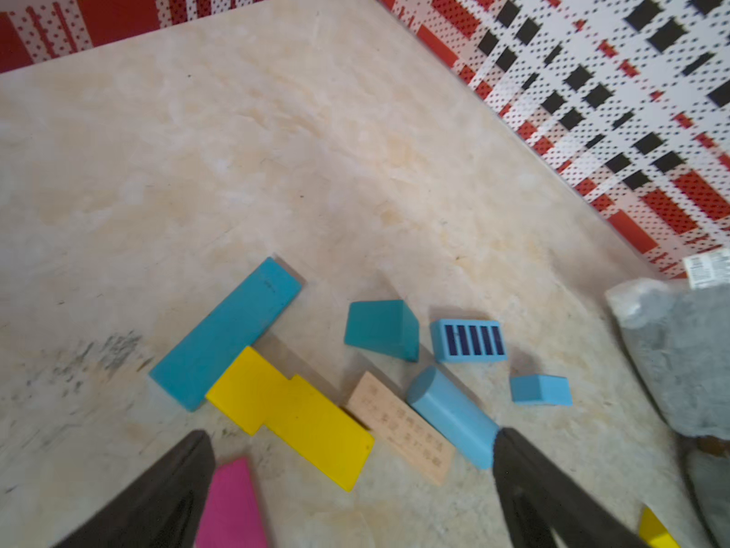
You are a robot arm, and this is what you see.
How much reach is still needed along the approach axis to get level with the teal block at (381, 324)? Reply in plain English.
106 mm or so.
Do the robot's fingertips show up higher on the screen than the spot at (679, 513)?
Yes.
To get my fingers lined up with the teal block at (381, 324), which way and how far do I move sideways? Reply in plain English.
From here, 20 mm to the right.
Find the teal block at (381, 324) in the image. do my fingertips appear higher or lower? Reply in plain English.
In the image, the fingertips appear lower than the teal block at (381, 324).
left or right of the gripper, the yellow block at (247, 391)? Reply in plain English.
Left for the yellow block at (247, 391).
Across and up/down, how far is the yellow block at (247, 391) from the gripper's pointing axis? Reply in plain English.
Shift 52 mm to the left and 33 mm down.
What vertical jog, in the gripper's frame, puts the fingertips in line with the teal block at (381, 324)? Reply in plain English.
The up/down offset of the teal block at (381, 324) from the tool axis, in the gripper frame, is 34 mm down.
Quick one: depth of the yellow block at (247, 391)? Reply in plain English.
The depth is 155 mm.
